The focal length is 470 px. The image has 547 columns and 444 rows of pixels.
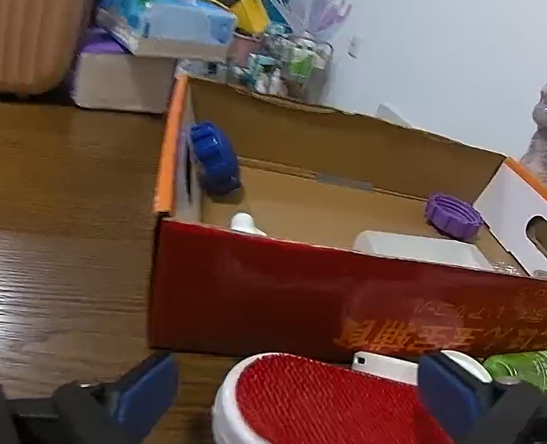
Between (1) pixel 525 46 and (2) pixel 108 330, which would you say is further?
(1) pixel 525 46

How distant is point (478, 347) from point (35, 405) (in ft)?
0.730

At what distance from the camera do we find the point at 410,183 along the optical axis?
43.1 cm

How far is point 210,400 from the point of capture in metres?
0.188

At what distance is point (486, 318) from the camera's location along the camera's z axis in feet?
0.731

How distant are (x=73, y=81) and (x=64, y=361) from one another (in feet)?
1.071

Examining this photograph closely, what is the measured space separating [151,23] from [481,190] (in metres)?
0.354

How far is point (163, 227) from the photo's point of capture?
0.171m

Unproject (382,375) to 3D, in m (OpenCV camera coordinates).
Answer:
(0.047, 0.067, 0.194)

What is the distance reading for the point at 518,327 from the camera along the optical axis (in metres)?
0.232

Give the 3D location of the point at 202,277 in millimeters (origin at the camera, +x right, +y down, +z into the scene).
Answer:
(-28, 22, 185)

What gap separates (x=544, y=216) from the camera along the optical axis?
1.204 ft

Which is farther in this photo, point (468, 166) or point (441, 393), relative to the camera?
point (468, 166)

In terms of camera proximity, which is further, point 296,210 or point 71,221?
point 296,210

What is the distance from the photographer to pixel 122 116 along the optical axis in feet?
1.427

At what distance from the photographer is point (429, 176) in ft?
1.410

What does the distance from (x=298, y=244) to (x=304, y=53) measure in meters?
1.866

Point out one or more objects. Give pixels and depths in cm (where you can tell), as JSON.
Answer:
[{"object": "white tray", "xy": [423, 250]}, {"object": "blue knob", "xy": [214, 156], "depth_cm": 31.4}, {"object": "red cardboard box", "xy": [366, 313], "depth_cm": 20.8}, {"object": "purple cap", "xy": [454, 216], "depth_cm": 38.6}, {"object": "red-faced lint brush", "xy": [334, 414], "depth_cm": 16.3}]
